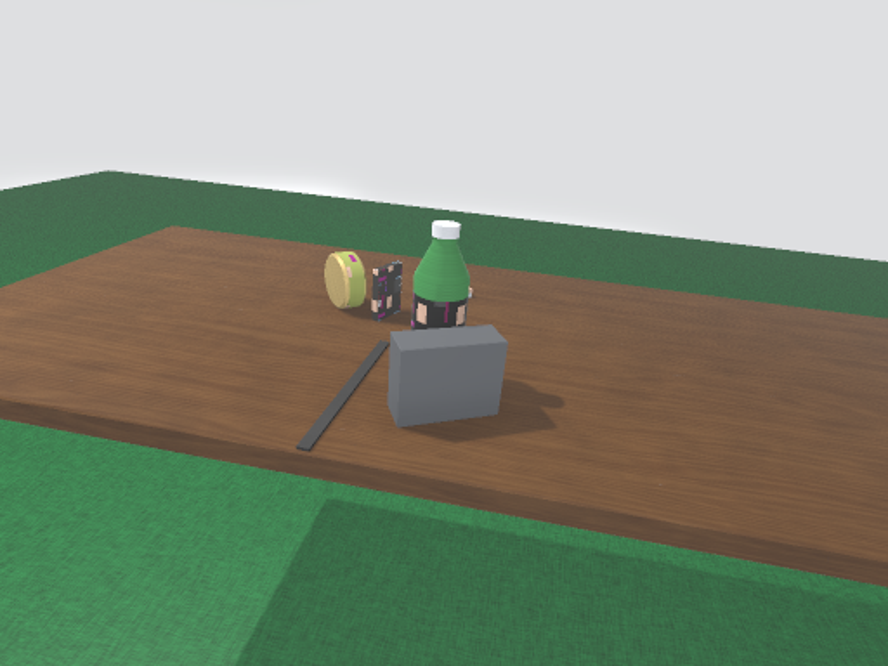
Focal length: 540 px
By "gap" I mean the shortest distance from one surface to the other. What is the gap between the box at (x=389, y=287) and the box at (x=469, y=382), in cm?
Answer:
22
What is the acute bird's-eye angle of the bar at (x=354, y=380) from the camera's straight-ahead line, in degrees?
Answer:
11
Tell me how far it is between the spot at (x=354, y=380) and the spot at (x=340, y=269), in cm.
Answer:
22
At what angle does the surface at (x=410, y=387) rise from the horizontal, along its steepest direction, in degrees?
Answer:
90
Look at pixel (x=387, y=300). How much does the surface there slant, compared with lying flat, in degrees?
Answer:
90
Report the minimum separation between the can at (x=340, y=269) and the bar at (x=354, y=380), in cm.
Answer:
10
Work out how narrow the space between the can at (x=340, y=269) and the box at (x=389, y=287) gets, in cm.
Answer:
2
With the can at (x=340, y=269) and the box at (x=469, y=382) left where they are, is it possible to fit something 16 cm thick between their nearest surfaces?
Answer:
yes
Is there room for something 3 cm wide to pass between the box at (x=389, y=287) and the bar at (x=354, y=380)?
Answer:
yes
